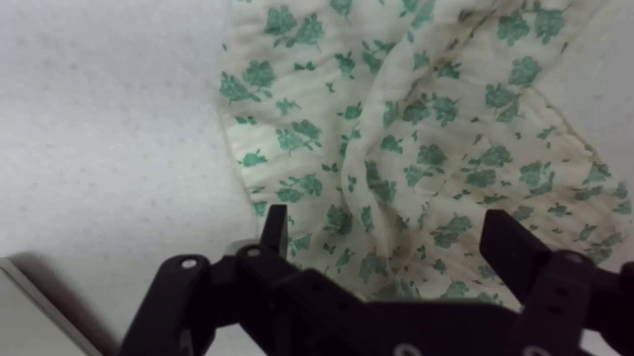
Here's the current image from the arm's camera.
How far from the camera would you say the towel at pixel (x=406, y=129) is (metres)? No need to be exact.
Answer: 0.18 metres
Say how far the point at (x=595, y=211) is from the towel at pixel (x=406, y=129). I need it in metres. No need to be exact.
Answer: 0.13 metres
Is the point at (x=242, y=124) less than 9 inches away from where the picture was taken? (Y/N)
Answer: Y
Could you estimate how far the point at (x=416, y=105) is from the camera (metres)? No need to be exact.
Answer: 0.17 metres
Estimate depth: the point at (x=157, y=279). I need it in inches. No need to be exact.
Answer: 4 inches
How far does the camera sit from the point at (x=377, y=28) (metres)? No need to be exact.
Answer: 0.16 metres
